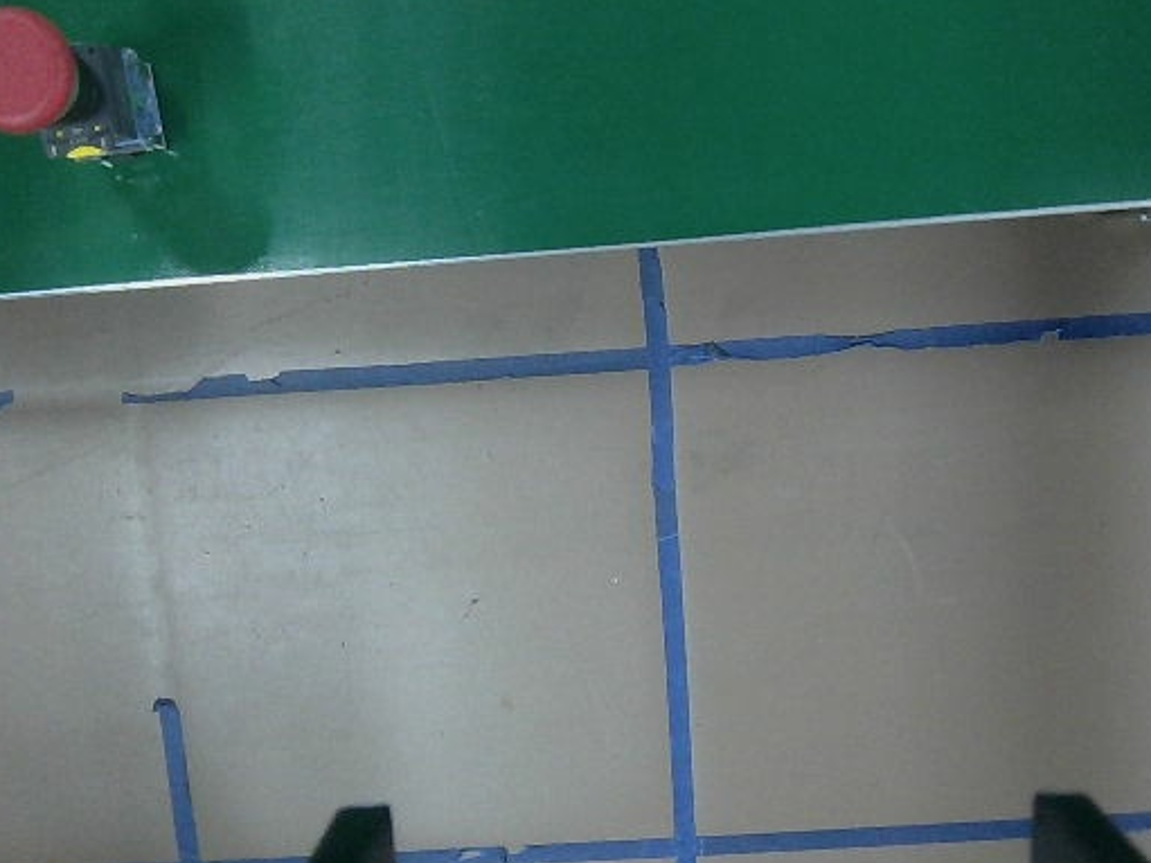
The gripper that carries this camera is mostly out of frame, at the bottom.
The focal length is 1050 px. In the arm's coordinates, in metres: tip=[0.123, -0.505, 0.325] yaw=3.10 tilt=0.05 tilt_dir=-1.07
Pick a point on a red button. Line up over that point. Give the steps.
Red button: pixel (16, 70)
Spot straight below the gripper: (673, 515)
Error right in the image ≈ -0.211 m
Error up in the image ≈ 0.170 m
Image right, in the arm's axes = (cos(yaw), sin(yaw)) = (cos(3.10), sin(3.10)) = (-0.999, 0.042)
Image up, in the arm's axes = (-sin(yaw), cos(yaw)) = (-0.042, -0.999)
Move = error right × image right + error up × image up = -0.211 × (-0.999, 0.042) + 0.170 × (-0.042, -0.999) = (0.204, -0.179) m
Target = tip + move = (0.123, -0.505) + (0.204, -0.179) = (0.327, -0.684) m
Distance to move = √(0.204² + (-0.179)²) = 0.271 m
Lined up to begin with (within 0.02 m)? 0.271 ≥ 0.02, so no
